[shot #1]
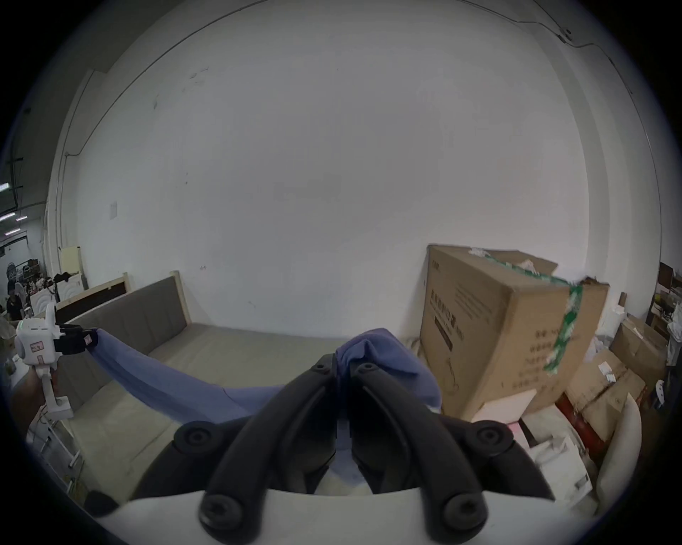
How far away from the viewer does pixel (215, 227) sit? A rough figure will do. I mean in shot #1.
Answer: About 0.98 m
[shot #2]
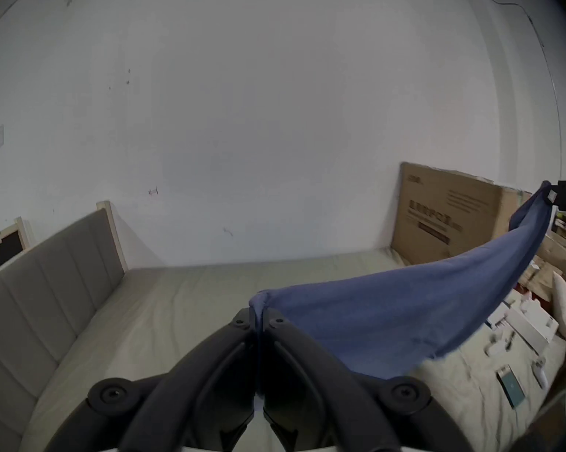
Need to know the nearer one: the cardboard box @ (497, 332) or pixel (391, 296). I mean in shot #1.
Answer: The cardboard box @ (497, 332)
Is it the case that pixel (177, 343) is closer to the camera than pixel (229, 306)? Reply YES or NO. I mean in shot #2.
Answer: YES
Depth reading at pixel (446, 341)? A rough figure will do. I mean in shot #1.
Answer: About 0.63 m
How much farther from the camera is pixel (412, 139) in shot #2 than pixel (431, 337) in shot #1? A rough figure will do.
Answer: 0.17 m
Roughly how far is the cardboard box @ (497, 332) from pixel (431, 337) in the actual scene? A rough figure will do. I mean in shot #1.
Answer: About 0.50 m
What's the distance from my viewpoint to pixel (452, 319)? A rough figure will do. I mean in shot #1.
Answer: About 0.60 m
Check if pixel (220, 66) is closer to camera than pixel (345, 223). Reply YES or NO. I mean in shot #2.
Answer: YES
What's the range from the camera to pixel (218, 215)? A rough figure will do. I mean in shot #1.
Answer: About 0.96 m
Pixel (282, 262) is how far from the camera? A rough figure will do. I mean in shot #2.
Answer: About 1.02 m
